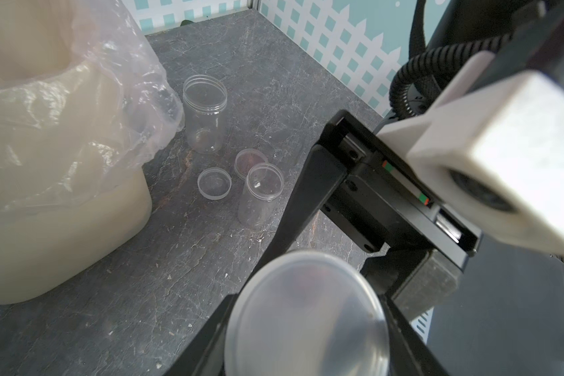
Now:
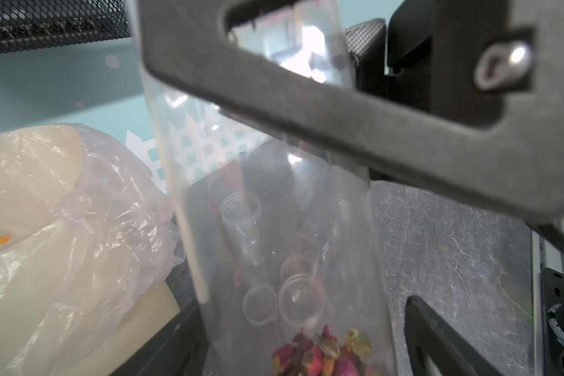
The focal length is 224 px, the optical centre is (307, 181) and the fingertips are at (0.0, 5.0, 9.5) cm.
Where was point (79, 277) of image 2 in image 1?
[113, 123]
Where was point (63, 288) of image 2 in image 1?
[95, 128]
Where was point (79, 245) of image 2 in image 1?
[110, 93]
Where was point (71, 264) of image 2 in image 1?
[100, 108]
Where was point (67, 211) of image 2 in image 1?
[94, 55]
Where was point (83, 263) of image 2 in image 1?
[117, 111]
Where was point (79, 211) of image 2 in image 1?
[105, 58]
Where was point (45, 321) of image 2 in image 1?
[82, 153]
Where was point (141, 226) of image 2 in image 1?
[160, 90]
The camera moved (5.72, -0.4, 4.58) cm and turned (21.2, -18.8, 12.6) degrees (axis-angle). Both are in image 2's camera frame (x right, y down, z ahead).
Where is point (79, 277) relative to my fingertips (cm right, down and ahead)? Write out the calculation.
Same point in image 1: (113, 123)
Lens distortion: small
With the camera's turn undone = (113, 123) rotated by (-21.2, 18.8, -12.6) degrees = (217, 239)
Parallax in x = 217 - 79 = 138 px
Pixels from centre = 217 - 307 = -90 px
Depth = (focal length * move right - pixels from centre * move ahead) / parallax = (224 * 5.72 - (-90) * 4.58) / 138 = (1281.28 - (-412.2)) / 138 = 1693.48 / 138 = 12.3 cm
Right of the camera ≈ -12.6 cm
Down from the camera ≈ 4.9 cm
Offset = (right, down, depth) - fingertips = (-12.6, 4.9, 12.3) - (0.0, 5.0, 9.5) = (-12.6, -0.1, 2.8) cm
Would the fingertips close on that exact spot? no
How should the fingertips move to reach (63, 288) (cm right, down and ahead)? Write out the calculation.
Same point in image 1: (95, 128)
Lens distortion: small
With the camera's turn undone = (95, 128) rotated by (-21.2, 18.8, -12.6) degrees = (205, 246)
Parallax in x = 205 - 63 = 142 px
Pixels from centre = 205 - 307 = -102 px
Depth = (focal length * move right - pixels from centre * move ahead) / parallax = (224 * 5.72 - (-102) * 4.58) / 142 = (1281.28 - (-467.16)) / 142 = 1748.44 / 142 = 12.3 cm
Right of the camera ≈ -13.4 cm
Down from the camera ≈ 5.5 cm
Offset = (right, down, depth) - fingertips = (-13.4, 5.5, 12.3) - (0.0, 5.0, 9.5) = (-13.4, 0.5, 2.8) cm
Would the fingertips close on that exact spot? no
